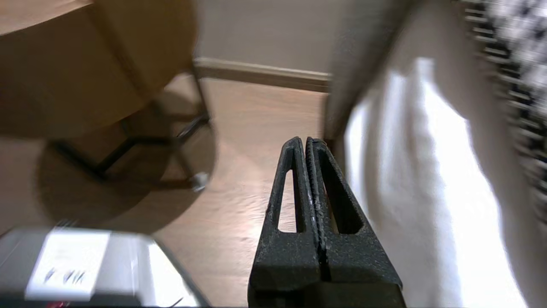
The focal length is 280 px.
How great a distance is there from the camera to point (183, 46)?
38.7 centimetres

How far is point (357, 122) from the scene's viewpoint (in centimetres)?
43.1

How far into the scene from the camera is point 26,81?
0.27 metres

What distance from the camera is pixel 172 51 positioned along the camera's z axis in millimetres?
372

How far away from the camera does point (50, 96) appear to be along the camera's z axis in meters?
0.29
